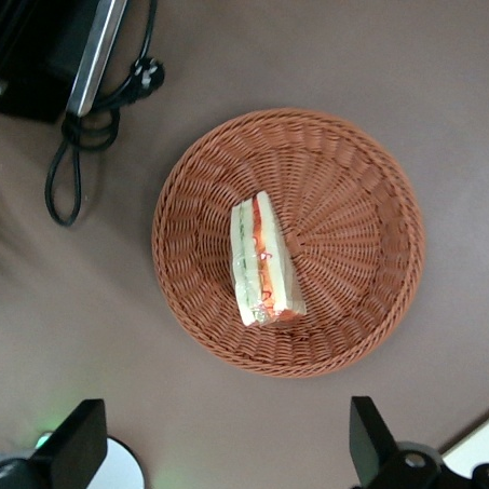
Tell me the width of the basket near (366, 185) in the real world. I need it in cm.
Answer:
around 29.2 cm
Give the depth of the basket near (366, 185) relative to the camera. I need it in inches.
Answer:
around 18.3 in
